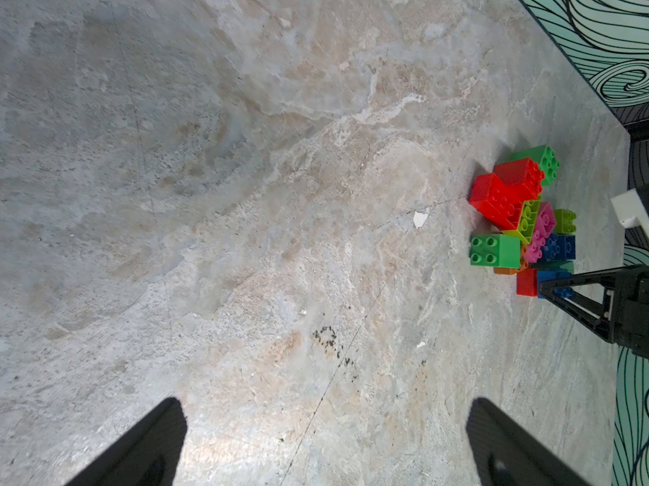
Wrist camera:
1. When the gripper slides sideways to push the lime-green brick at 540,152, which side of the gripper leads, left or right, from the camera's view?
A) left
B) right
B
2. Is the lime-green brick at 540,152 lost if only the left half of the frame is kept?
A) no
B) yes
B
